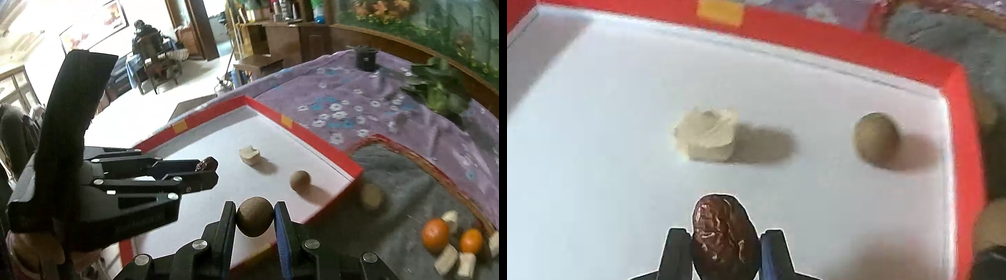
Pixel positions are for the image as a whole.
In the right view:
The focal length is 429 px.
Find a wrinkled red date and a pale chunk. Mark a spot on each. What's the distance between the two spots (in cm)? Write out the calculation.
Wrinkled red date: pixel (725, 254), depth ~ 11.3 cm
Pale chunk: pixel (705, 135), depth ~ 17.9 cm
Difference across the image ~ 3.4 cm
Depth difference = 17.9 - 11.3 = 6.6 cm
Distance = sqrt(difference across the image**2 + depth difference**2) = sqrt(3.4**2 + 6.6**2) = 7.4 cm
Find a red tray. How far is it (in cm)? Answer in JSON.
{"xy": [966, 134], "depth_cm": 18.2}
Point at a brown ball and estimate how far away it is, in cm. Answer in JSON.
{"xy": [876, 141], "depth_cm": 18.0}
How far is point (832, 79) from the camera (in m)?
0.225
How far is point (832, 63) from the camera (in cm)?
22.7
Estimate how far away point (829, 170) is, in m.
0.191
